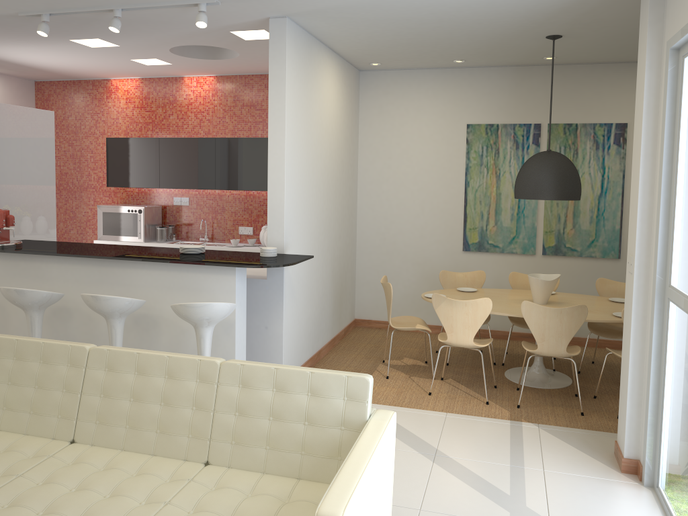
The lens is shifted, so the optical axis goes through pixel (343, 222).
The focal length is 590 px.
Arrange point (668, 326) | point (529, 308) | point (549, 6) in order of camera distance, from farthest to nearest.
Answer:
point (529, 308), point (549, 6), point (668, 326)

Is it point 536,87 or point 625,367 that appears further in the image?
point 536,87

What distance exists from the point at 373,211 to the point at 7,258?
4007 mm

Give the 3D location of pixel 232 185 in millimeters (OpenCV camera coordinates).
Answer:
(-1409, -476, 7491)

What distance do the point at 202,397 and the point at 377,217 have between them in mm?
4619

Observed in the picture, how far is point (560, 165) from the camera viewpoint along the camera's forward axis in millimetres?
5311

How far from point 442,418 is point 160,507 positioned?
2655 mm

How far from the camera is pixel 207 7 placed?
4.73 metres

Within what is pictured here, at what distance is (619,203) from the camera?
6.60 m

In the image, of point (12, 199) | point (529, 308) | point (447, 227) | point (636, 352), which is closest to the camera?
point (636, 352)

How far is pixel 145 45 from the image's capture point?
6140mm

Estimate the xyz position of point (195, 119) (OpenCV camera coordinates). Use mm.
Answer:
(-1981, -1377, 7954)

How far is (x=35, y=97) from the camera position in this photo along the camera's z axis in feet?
28.3

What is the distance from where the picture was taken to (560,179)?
17.3 feet

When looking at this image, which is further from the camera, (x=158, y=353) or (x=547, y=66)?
(x=547, y=66)

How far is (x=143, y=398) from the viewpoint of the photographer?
308 centimetres

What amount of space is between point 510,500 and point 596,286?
10.6ft

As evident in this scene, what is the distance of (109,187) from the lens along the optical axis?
330 inches

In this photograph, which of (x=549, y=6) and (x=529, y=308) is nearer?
(x=549, y=6)

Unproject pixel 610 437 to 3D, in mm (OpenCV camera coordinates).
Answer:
(1956, 1578, 4368)

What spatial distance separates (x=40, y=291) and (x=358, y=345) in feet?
11.3

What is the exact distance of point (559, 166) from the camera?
17.4ft

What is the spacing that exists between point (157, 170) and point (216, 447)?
5469mm
